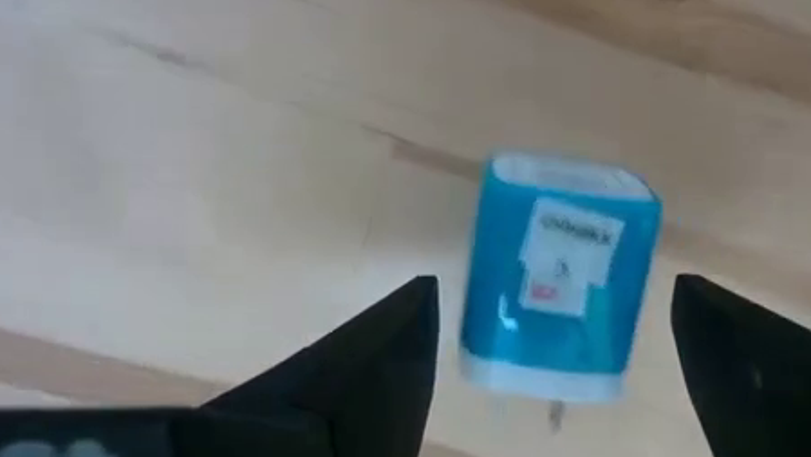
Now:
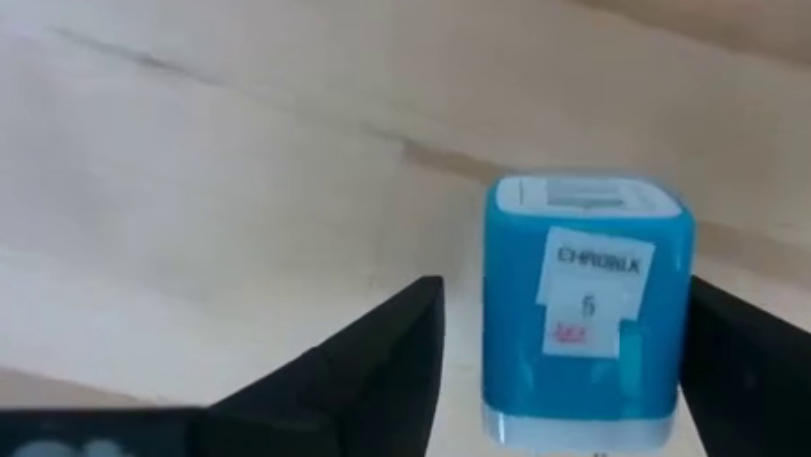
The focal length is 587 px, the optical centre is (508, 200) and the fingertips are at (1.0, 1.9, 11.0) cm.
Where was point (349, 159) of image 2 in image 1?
[340, 150]
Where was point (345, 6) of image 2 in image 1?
[347, 14]
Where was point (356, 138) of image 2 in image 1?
[348, 131]
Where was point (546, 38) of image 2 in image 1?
[526, 52]
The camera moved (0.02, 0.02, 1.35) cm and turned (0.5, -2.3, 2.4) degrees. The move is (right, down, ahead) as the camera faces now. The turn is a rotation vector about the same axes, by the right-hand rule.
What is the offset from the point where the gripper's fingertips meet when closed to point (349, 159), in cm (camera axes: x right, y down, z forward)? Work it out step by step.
Same point in image 1: (340, 150)
Lens distortion: small, but the point shifts too little to triangulate reliably
Estimated depth ≈ 12.2 cm
Right of the camera = (x − centre x) × depth ÷ focal length = (349 − 508) × 12.2 ÷ 587 = -3.3 cm
Down from the camera = (y − centre y) × depth ÷ focal length = (159 − 200) × 12.2 ÷ 587 = -0.9 cm
Offset = (right, down, depth) − fingertips = (-3.3, -0.9, 12.2) − (1.0, 1.9, 11.0) = (-4.3, -2.8, 1.2) cm
Between the fingers? no
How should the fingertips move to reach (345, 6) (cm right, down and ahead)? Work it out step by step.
Same point in image 1: (347, 14)
Lens distortion: small
With the camera's turn undone = (347, 14) rotated by (-0.5, 2.3, -2.4) degrees = (365, 28)
Disparity in y = 28 − 6 = 22 px
Pixels from centre = 28 − 200 = -172 px
Depth = (focal length × move down − pixels from centre × move ahead) ÷ disparity = (587 × 0.02 − (-172) × 1.35) ÷ 22 = (11.74 − (-232.2)) ÷ 22 = 243.94 ÷ 22 = 11.1 cm
Right of the camera = (x − centre x) × depth ÷ focal length = (345 − 508) × 11.1 ÷ 587 = -3.1 cm
Down from the camera = (y − centre y) × depth ÷ focal length = (6 − 200) × 11.1 ÷ 587 = -3.7 cm
Offset = (right, down, depth) − fingertips = (-3.1, -3.7, 11.1) − (1.0, 1.9, 11.0) = (-4.1, -5.6, 0.1) cm
Between the fingers? no
